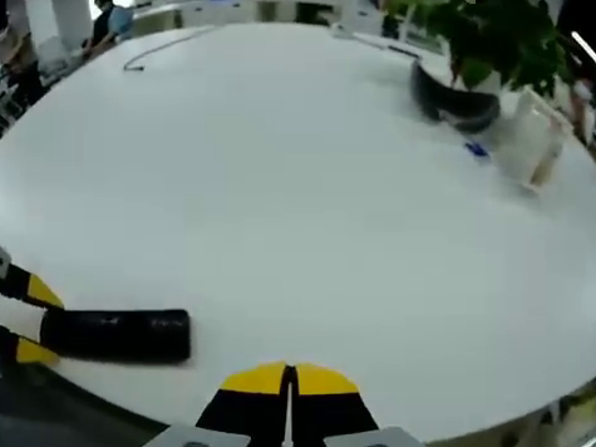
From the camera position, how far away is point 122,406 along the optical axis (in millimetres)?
126

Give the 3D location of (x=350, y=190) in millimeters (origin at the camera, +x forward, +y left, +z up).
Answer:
(270, -54, 34)

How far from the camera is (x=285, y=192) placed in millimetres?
260

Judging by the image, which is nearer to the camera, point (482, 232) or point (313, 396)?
point (313, 396)

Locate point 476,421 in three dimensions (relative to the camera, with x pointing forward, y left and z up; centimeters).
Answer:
(13.2, -14.8, -15.6)

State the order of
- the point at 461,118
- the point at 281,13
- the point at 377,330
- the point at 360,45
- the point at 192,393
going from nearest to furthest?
1. the point at 192,393
2. the point at 377,330
3. the point at 461,118
4. the point at 360,45
5. the point at 281,13

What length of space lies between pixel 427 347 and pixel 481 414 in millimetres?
87

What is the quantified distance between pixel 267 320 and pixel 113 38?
8.567ft

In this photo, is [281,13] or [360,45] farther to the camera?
[281,13]

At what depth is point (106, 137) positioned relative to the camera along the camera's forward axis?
12.52 inches

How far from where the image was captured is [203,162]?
0.928ft

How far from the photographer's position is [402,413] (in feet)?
0.47

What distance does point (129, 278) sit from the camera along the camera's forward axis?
7.57 inches

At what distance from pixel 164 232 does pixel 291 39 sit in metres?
0.70

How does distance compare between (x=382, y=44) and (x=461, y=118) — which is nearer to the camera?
(x=461, y=118)

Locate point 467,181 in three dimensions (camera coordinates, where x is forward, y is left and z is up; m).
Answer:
(0.301, -0.227, 0.058)

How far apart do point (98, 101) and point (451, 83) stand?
2.368ft

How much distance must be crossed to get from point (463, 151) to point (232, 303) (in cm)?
38.7

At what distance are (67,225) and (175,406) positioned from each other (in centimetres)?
23.4

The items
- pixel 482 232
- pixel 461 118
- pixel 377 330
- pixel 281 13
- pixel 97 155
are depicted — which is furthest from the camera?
pixel 281 13

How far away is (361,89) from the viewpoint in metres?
0.43

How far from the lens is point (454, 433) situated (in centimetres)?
12.8

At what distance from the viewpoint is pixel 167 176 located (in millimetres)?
268
